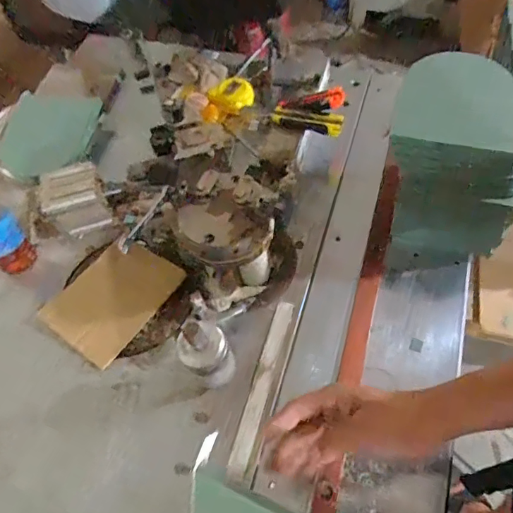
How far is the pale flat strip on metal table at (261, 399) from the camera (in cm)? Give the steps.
Opposite edges: (288, 303), (234, 475)
Actual size parallel to the image plane ≈ 23.0 cm
Size in the image = √((288 − 234)² + (475 − 303)²) = 180 px
Focal length ≈ 460 px
Depth = focal length × actual size / size in the image = 460 × 23.0 / 180 = 58.8 cm
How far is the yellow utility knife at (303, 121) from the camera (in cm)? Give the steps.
Opposite edges: (270, 114), (343, 126)
Actual size parallel to the image plane ≈ 12.0 cm
Size in the image = √((343 − 270)² + (126 − 114)²) = 74 px
Depth = focal length × actual size / size in the image = 460 × 12.0 / 74 = 74.6 cm
